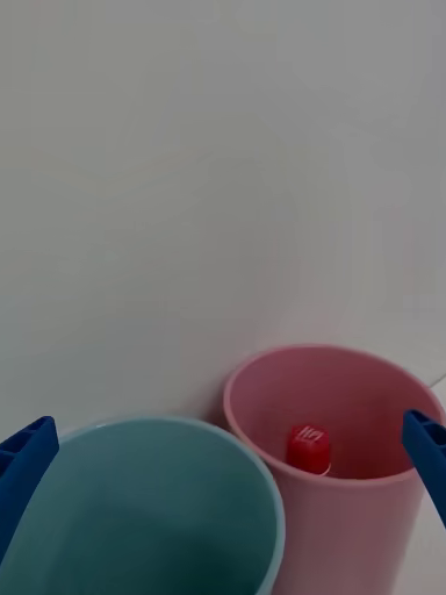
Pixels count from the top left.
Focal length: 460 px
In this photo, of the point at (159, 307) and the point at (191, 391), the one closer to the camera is the point at (159, 307).
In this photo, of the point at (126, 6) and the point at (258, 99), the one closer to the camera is the point at (126, 6).
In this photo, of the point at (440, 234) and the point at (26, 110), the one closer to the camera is the point at (26, 110).
